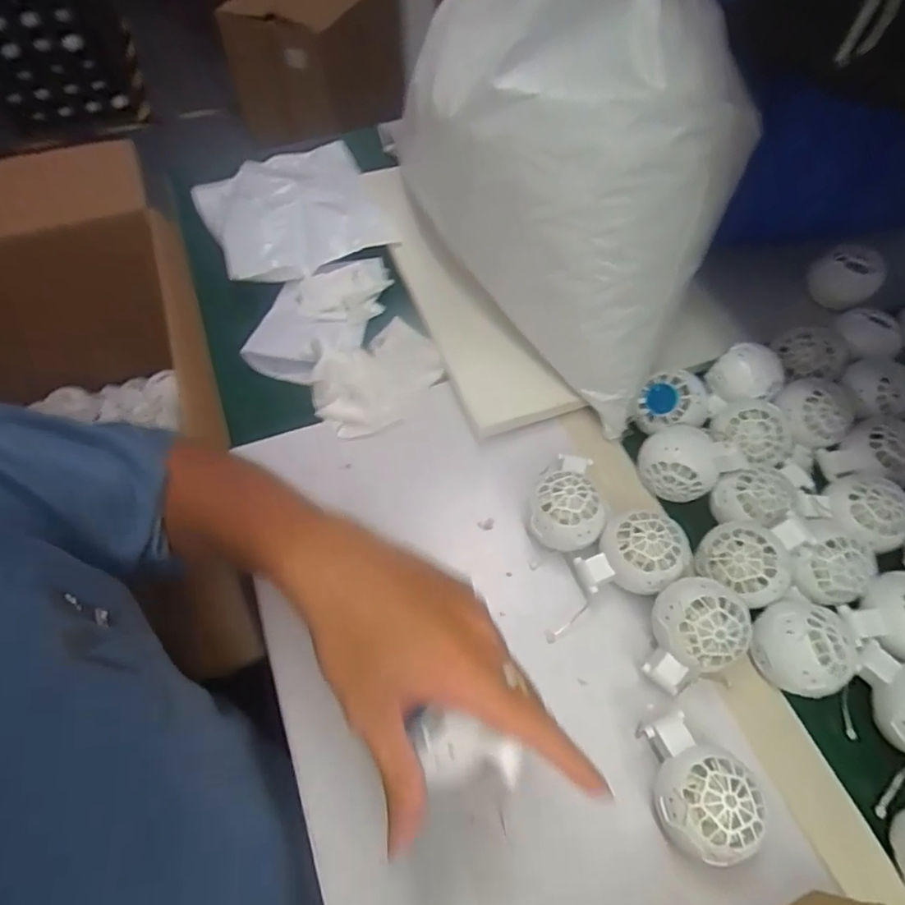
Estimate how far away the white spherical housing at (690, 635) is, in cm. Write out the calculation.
Endpoints: (677, 580), (677, 695)
Physical size ~ 8.1 cm
Size in the image = 695 - 580 = 115 px
Focal length ~ 580 px
Depth = focal length * physical size / size in the image = 580 * 8.1 / 115 = 40.9 cm
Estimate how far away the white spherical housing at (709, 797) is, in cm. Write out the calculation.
Endpoints: (663, 714), (738, 864)
Physical size ~ 10.6 cm
Size in the image = sqrt((738 - 663)**2 + (864 - 714)**2) = 168 px
Depth = focal length * physical size / size in the image = 580 * 10.6 / 168 = 36.6 cm
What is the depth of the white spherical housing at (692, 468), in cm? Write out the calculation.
Endpoints: (636, 464), (748, 464)
Physical size ~ 9.4 cm
Size in the image = 748 - 636 = 112 px
Depth = focal length * physical size / size in the image = 580 * 9.4 / 112 = 48.7 cm
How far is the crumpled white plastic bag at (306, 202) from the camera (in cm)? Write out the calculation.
Endpoints: (216, 242), (364, 185)
Physical size ~ 18.6 cm
Size in the image = sqrt((364 - 216)**2 + (242 - 185)**2) = 159 px
Depth = focal length * physical size / size in the image = 580 * 18.6 / 159 = 67.8 cm
